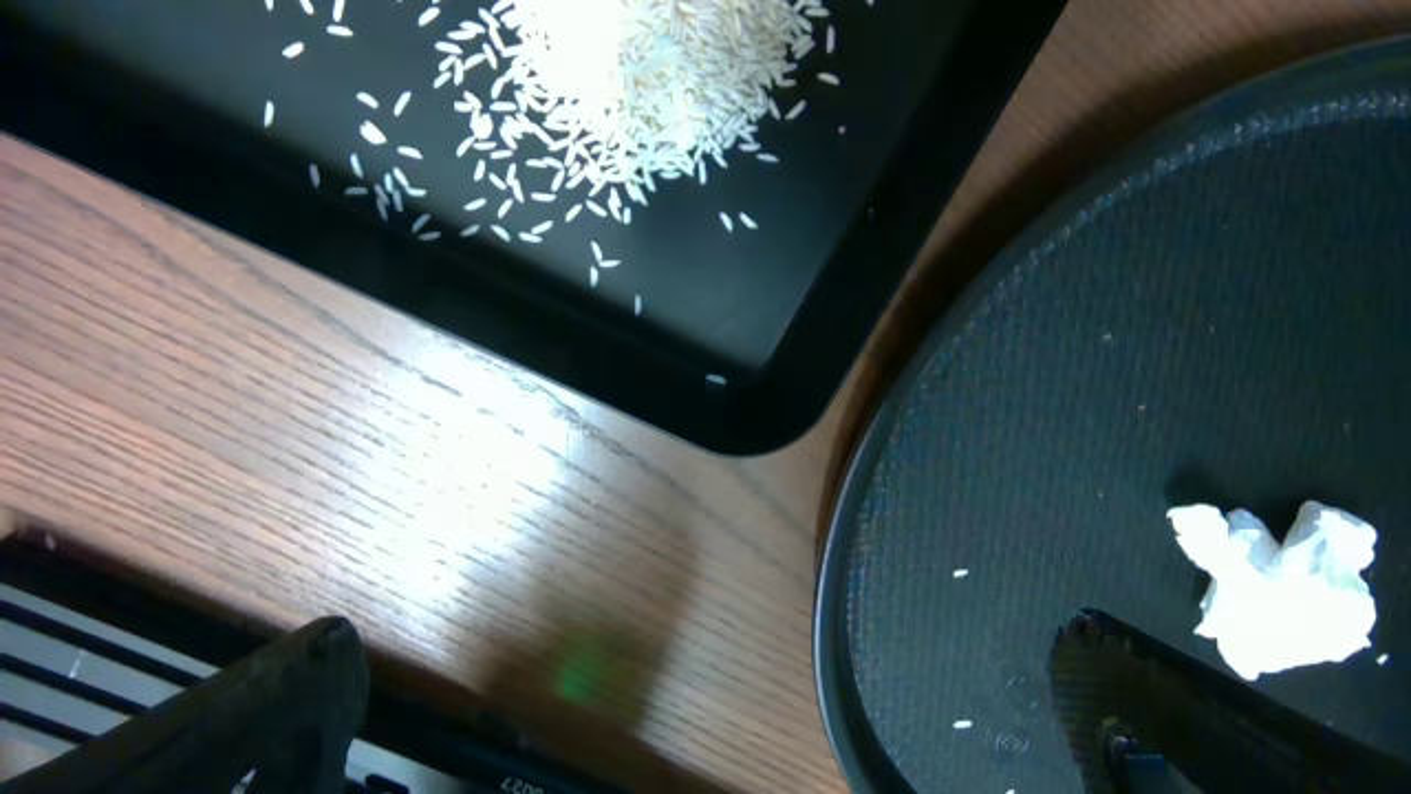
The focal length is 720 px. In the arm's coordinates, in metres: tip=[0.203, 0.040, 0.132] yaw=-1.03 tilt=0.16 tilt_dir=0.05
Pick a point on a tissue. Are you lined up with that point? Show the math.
Tissue: at (1286, 605)
Going straight down, the gripper lands at: (674, 374)
Offset right in the picture ~ 0.213 m
Offset up in the picture ~ -0.082 m
Picture right, in the arm's axes = (cos(yaw), sin(yaw)) = (cos(-1.03), sin(-1.03)) = (0.515, -0.857)
Picture up, in the arm's axes = (-sin(yaw), cos(yaw)) = (0.857, 0.515)
Move = offset right * picture right + offset up * picture up = 0.213 * (0.515, -0.857) + (-0.082) * (0.857, 0.515) = (0.039, -0.225) m
Goal = tip + move = (0.203, 0.040) + (0.039, -0.225) = (0.242, -0.185) m
Length of the move = sqrt(0.039**2 + (-0.225)**2) = 0.228 m
Lined up (within 0.02 m)? 0.228 >= 0.02, so no
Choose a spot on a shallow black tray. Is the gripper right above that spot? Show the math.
Shallow black tray: at (144, 80)
Going straight down, the gripper lands at: (674, 374)
Offset right in the picture ~ -0.145 m
Offset up in the picture ~ 0.083 m
Picture right, in the arm's axes = (cos(yaw), sin(yaw)) = (cos(-1.03), sin(-1.03)) = (0.515, -0.857)
Picture up, in the arm's axes = (-sin(yaw), cos(yaw)) = (0.857, 0.515)
Move = offset right * picture right + offset up * picture up = -0.145 * (0.515, -0.857) + 0.083 * (0.857, 0.515) = (-0.004, 0.167) m
Goal = tip + move = (0.203, 0.040) + (-0.004, 0.167) = (0.199, 0.207) m
Length of the move = sqrt((-0.004)**2 + 0.167**2) = 0.167 m
Lined up (within 0.02 m)? 0.167 >= 0.02, so no
